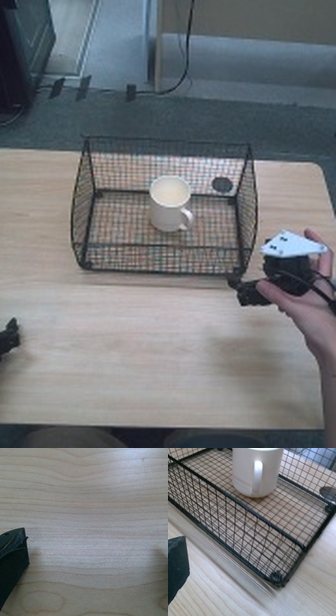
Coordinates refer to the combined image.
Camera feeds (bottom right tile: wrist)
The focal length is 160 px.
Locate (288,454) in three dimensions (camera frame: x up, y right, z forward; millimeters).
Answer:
(200, 96, 408)

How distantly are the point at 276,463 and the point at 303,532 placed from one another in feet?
0.385

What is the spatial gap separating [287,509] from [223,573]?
0.159 metres

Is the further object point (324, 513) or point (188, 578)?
point (324, 513)

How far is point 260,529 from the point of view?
9.98 inches

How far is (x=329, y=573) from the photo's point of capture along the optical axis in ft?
0.730

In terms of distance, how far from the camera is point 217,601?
190mm

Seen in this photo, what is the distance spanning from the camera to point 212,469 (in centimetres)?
34.2

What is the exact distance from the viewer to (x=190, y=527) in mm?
249

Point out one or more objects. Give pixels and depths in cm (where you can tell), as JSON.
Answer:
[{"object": "mug", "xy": [256, 468], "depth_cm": 21.6}, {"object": "dark disc", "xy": [332, 493]}]

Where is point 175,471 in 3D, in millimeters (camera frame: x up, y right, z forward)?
(126, -160, 331)

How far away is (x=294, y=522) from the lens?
0.272 m

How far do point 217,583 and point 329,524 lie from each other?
21.0 centimetres

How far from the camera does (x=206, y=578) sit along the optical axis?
20.5cm

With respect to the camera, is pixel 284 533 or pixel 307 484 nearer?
pixel 284 533

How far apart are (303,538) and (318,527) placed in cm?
4.1

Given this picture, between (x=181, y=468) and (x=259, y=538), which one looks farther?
(x=181, y=468)

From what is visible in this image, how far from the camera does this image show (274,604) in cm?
19.3
